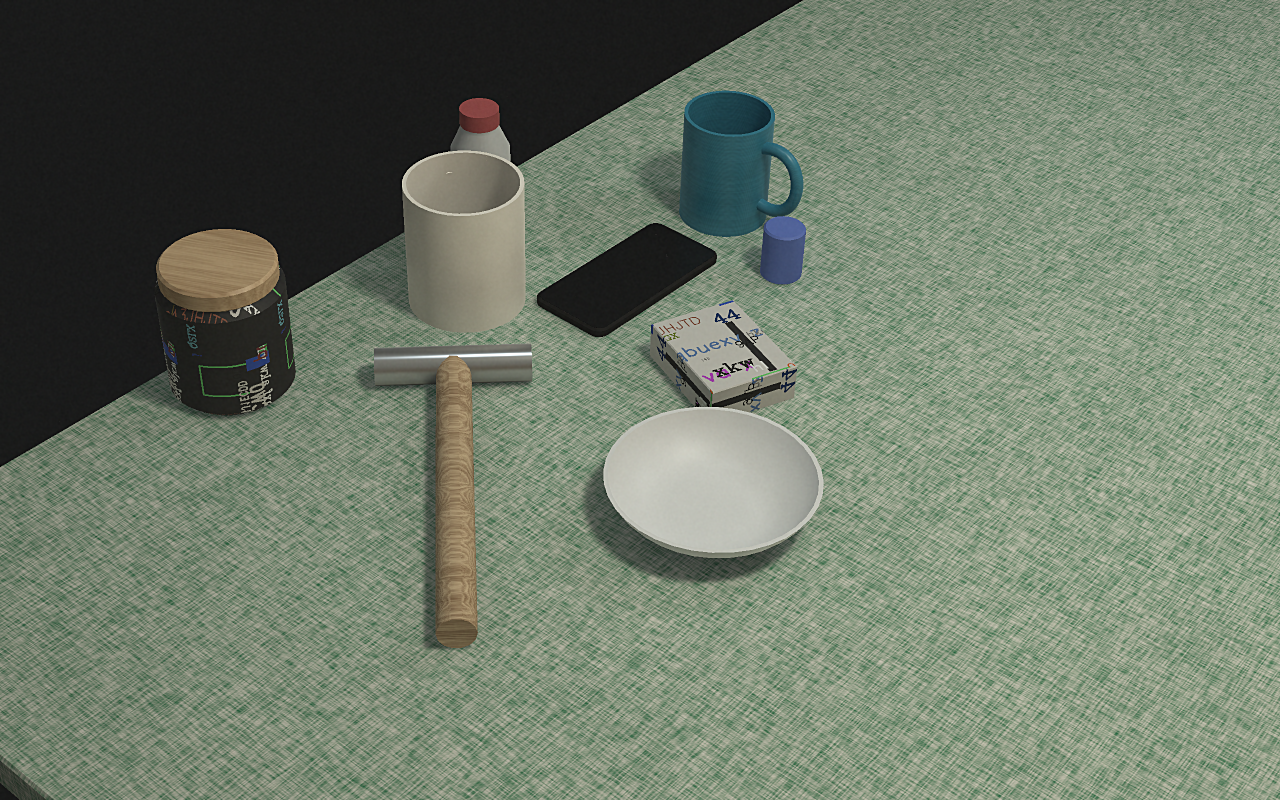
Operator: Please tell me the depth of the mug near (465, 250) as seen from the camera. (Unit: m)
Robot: Approx. 1.29 m
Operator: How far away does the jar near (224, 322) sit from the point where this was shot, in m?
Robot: Approx. 1.20 m
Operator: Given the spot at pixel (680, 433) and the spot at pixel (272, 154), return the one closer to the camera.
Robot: The spot at pixel (680, 433)
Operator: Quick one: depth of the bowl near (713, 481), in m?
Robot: Approx. 1.21 m
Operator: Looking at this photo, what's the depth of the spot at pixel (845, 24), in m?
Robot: Approx. 1.74 m
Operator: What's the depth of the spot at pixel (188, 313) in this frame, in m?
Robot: Approx. 1.20 m
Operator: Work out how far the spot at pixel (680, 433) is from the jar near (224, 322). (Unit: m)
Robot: Approx. 0.31 m
